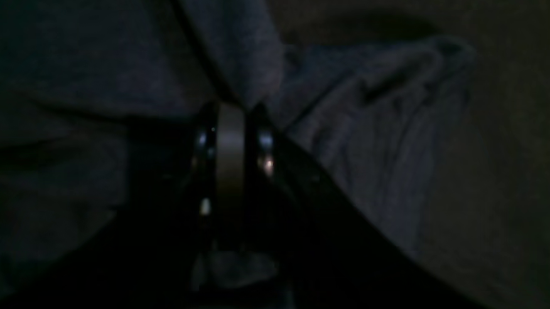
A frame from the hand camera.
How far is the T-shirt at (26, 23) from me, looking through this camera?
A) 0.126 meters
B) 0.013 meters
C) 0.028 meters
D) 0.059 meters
A) 0.126 meters
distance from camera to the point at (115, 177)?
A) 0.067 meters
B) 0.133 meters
B) 0.133 meters
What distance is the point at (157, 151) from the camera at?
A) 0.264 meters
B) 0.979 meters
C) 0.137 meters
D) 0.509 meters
C) 0.137 meters
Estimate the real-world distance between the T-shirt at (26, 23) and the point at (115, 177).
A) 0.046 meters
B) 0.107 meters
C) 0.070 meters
C) 0.070 meters
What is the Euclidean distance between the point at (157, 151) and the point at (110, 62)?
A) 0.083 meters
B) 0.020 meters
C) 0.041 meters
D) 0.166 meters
C) 0.041 meters
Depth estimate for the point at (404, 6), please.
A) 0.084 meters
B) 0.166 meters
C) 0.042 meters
B) 0.166 meters
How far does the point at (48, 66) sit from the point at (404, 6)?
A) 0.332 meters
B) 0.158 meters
B) 0.158 meters
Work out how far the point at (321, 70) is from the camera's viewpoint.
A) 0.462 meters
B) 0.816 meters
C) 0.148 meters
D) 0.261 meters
C) 0.148 meters
